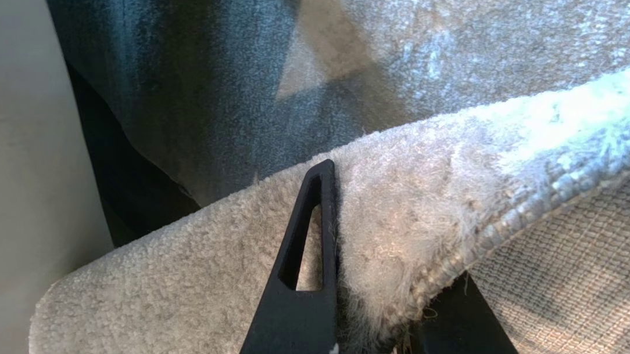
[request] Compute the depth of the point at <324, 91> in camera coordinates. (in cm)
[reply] I'd say 26.9 centimetres.
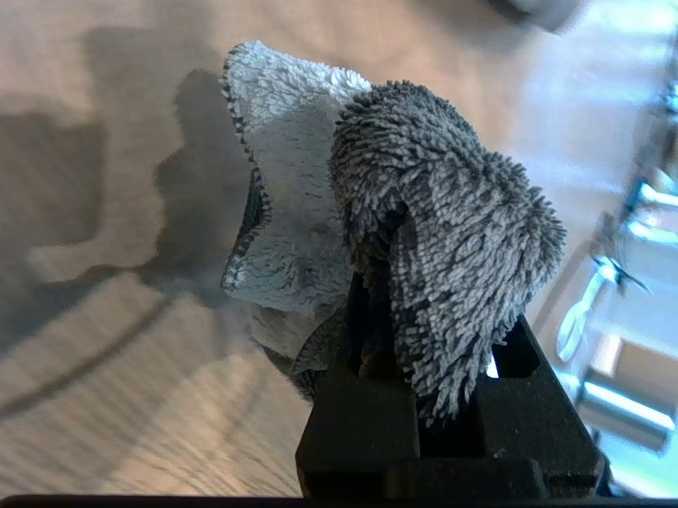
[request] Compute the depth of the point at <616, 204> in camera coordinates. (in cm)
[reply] I'd say 101.1 centimetres.
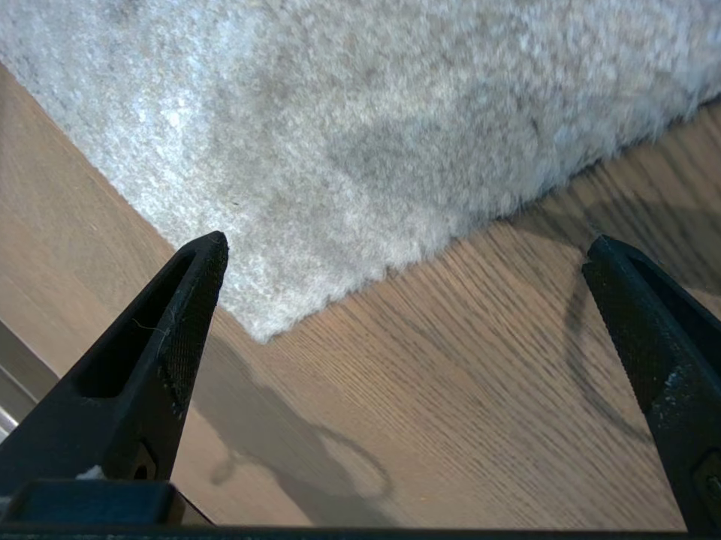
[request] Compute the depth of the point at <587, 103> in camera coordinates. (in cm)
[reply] I'd say 13.5 centimetres.
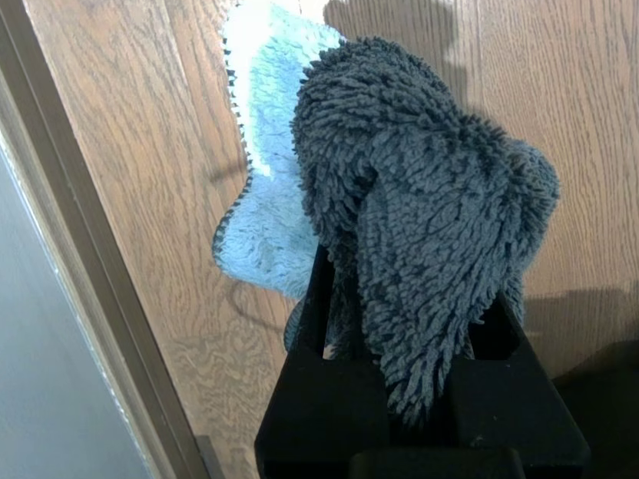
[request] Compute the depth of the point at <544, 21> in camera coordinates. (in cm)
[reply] I'd say 42.4 centimetres.
